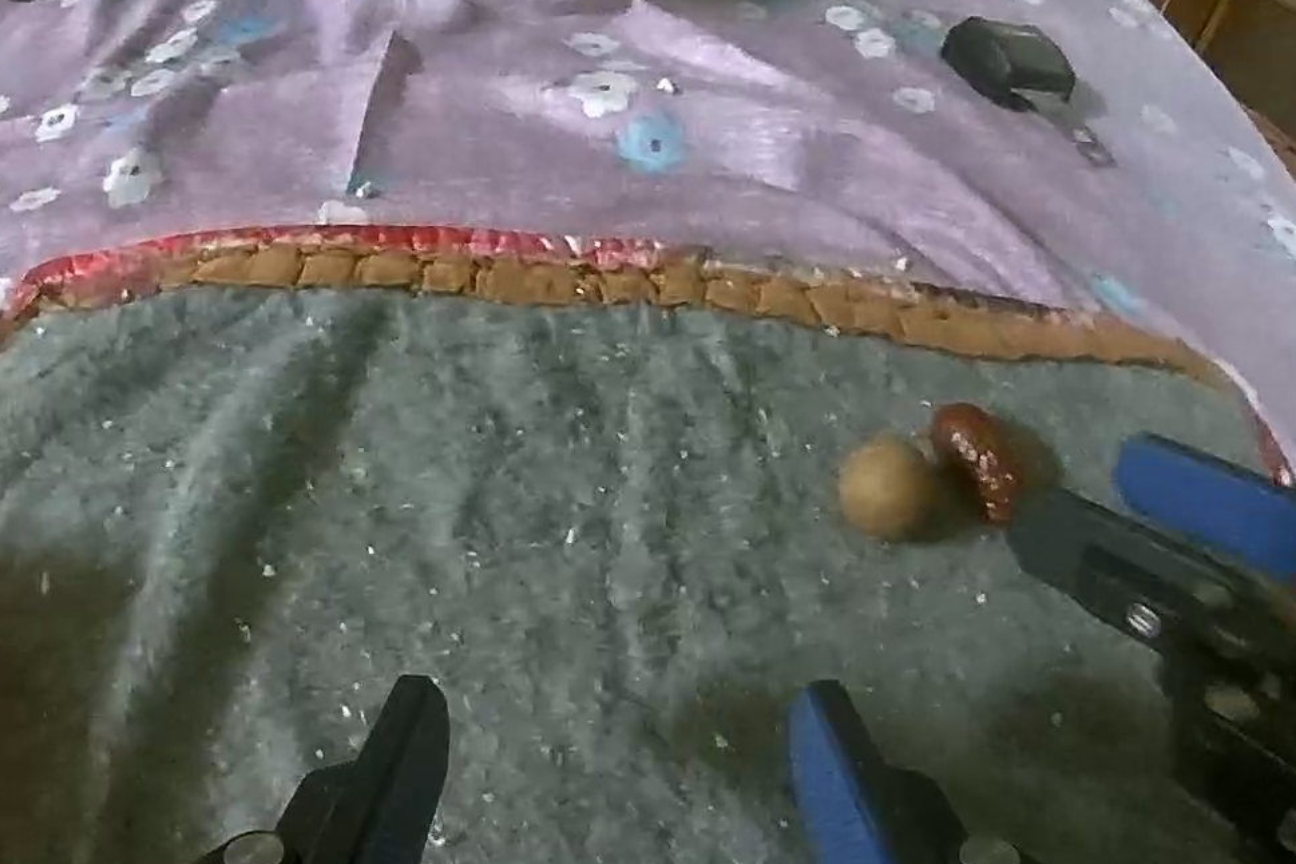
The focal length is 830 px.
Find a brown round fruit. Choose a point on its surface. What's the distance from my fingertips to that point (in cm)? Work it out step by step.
Where the fingertips would meet: pixel (614, 719), depth ≈ 13.1 cm
Brown round fruit: pixel (890, 484), depth ≈ 16.3 cm
Forward = object depth − fingertip depth = 16.3 − 13.1 = 3.2 cm
Right of the fingertips ≈ 5.7 cm
Down from the fingertips ≈ -3.9 cm
Straight-line distance = √(forward² + right² + down²) = √(3.2² + 5.7² + (-3.9)²) = 7.6 cm
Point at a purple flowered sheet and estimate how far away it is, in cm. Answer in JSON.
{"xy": [733, 80], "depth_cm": 24.9}
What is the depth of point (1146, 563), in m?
0.121
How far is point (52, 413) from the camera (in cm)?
16.6
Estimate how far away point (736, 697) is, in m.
0.155
